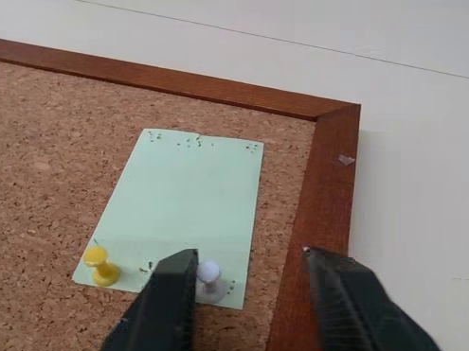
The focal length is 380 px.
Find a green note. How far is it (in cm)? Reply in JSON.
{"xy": [186, 189], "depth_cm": 13.4}
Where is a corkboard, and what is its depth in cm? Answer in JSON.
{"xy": [26, 147], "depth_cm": 14.6}
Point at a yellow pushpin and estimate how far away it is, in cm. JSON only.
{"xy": [106, 273], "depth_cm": 10.7}
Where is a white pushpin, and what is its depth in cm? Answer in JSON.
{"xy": [211, 289], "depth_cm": 10.6}
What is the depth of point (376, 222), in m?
0.14
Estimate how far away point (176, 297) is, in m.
0.07
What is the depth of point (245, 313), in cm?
10.5
